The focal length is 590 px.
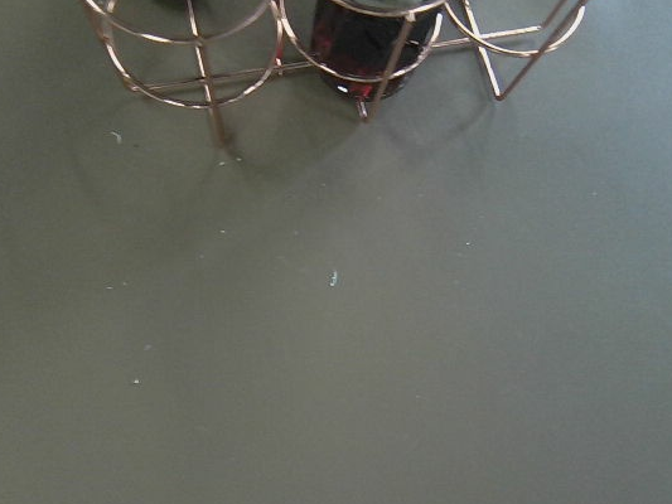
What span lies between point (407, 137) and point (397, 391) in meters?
0.154

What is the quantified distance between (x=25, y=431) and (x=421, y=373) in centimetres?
21.3

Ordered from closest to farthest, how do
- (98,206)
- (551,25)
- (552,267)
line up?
(98,206) → (552,267) → (551,25)

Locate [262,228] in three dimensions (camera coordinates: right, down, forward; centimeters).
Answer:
(-4.2, -1.4, 34.2)

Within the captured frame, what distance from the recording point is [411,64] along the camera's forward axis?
1.050ft

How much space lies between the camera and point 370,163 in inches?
14.09

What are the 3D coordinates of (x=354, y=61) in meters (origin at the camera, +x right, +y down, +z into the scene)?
(0.010, -0.101, 0.312)

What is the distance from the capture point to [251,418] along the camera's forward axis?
1.049 ft

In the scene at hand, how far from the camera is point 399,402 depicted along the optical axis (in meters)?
0.330

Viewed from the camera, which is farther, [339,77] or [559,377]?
[559,377]

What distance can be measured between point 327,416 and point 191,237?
127 mm

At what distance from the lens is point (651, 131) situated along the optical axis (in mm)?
385

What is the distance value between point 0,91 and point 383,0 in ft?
0.762

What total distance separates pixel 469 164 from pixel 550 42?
0.086 meters

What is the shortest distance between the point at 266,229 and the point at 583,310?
0.646 ft

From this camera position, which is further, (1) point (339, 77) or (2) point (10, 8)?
(2) point (10, 8)

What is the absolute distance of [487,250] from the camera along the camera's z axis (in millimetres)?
355

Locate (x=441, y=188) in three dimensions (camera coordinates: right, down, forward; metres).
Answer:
(0.065, -0.039, 0.360)

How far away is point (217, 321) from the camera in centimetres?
32.8

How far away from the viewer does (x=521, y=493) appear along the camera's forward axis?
1.075 feet

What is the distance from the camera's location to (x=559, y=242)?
0.361 metres

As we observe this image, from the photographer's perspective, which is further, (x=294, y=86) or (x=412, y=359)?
(x=294, y=86)

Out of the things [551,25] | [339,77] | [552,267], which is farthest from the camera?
[551,25]
